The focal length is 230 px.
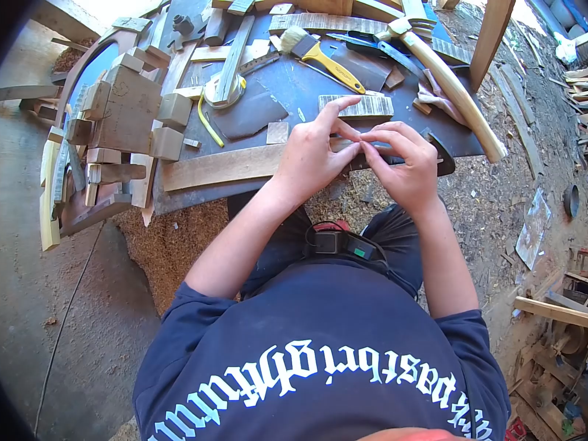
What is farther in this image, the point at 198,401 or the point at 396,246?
the point at 396,246

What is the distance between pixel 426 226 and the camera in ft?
0.879

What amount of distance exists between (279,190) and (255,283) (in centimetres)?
28.5

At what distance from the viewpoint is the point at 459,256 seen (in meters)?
0.269

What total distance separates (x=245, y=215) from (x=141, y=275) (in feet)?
3.939

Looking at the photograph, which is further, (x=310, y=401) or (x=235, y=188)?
(x=235, y=188)

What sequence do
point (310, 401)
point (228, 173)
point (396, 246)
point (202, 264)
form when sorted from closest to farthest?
point (310, 401)
point (202, 264)
point (228, 173)
point (396, 246)

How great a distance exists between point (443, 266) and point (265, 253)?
361 millimetres

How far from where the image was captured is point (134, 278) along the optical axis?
1.053 m

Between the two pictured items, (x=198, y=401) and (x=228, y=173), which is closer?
(x=198, y=401)

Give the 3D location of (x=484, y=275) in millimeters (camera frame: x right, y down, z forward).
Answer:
(1225, 356, 1042)

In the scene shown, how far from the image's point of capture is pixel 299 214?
535 mm

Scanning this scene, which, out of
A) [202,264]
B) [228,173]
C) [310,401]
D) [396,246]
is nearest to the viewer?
[310,401]

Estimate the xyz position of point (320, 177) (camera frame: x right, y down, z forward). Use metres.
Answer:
(0.031, -0.052, 0.268)

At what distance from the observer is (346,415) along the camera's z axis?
121mm

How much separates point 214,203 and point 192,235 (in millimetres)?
215

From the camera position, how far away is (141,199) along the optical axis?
0.361 meters

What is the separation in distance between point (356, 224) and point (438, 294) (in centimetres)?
77.3

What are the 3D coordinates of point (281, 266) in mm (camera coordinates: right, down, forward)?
(-28, 99, 485)

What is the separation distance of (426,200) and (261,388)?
10.82 inches

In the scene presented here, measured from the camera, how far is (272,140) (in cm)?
32.6

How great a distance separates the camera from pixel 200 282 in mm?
300

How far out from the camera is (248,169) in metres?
0.333
